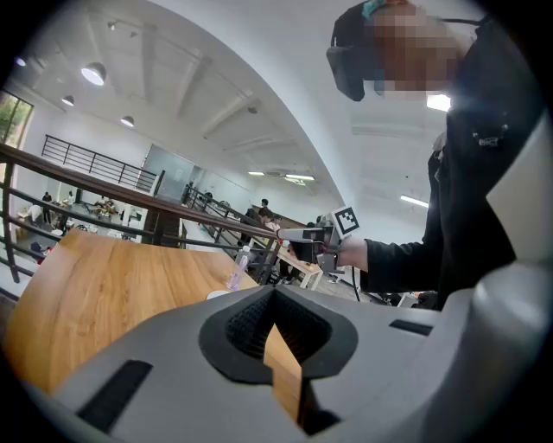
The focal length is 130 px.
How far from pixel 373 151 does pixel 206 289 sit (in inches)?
111.57

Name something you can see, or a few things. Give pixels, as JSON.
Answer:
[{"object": "plate", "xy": [218, 293]}]

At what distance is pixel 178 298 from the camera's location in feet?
1.226

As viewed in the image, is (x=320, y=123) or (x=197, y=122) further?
(x=197, y=122)

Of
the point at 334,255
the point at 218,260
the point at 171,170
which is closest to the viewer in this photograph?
the point at 334,255

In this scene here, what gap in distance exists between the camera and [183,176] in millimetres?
4276

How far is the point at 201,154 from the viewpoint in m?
4.076

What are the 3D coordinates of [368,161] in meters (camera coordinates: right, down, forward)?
(1.794, -1.206, 2.044)

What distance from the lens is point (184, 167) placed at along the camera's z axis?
4179 millimetres

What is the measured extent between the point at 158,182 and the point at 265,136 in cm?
363.7

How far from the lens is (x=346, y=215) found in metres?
0.279

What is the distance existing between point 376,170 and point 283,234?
2.945 meters

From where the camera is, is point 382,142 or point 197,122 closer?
point 382,142

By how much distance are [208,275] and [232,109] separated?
10.778 ft

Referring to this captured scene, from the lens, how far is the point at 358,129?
58.65 inches

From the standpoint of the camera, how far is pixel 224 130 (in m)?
3.243

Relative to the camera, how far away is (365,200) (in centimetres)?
301.2

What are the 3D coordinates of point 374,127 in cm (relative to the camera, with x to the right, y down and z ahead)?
(139.9, -135.5, 131.6)
